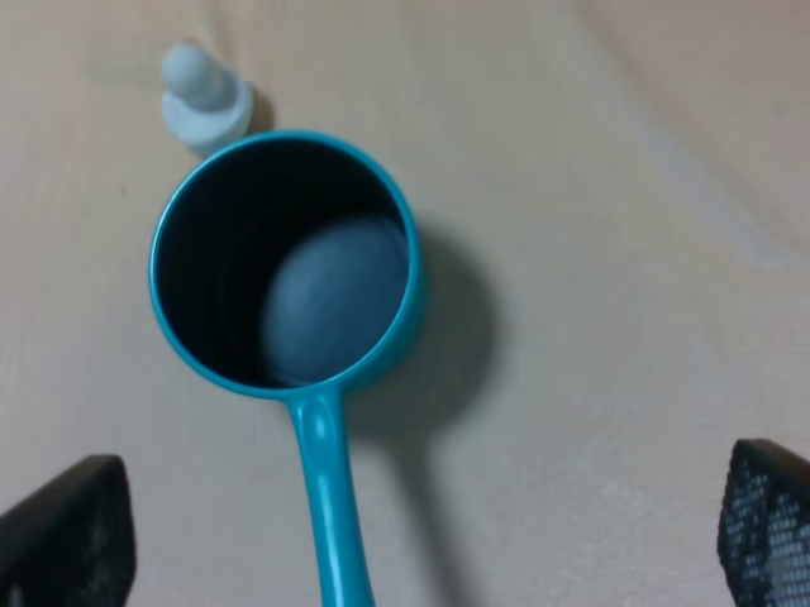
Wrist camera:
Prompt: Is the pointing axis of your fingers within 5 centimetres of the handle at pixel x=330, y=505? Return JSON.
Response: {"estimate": false}

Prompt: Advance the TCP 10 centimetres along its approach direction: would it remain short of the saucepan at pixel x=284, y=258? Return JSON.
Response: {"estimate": true}

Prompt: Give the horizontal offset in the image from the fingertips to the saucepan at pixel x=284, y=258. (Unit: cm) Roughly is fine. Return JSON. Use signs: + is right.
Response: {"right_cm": -5}

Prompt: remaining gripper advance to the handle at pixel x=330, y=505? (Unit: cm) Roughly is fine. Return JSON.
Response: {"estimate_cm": 12}

